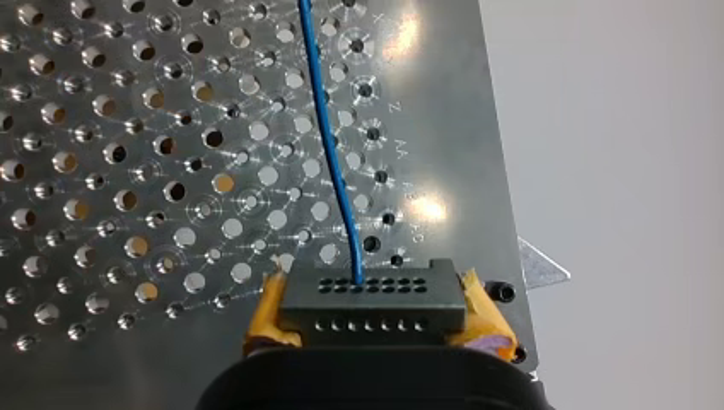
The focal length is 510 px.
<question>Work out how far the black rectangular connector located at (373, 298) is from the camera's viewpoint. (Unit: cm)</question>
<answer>Roughly 11.5 cm.</answer>
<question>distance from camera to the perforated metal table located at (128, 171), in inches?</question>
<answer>Roughly 8.6 in.</answer>
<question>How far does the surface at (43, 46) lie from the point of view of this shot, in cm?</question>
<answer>Roughly 21.0 cm.</answer>
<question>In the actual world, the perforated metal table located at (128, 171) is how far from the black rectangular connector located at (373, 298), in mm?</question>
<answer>Roughly 149 mm.</answer>
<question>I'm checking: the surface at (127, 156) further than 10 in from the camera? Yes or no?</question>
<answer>No.</answer>
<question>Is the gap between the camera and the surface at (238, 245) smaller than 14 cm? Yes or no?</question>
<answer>No.</answer>
